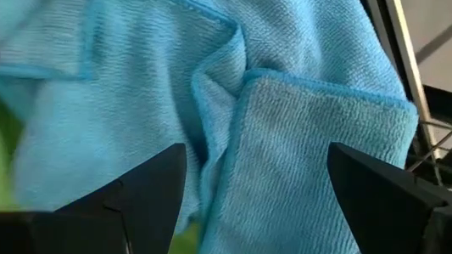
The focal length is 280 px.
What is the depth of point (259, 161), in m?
0.139
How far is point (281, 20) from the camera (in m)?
0.134
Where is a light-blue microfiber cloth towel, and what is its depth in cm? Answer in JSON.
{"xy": [208, 51], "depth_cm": 13.1}
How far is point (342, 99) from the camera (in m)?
0.132
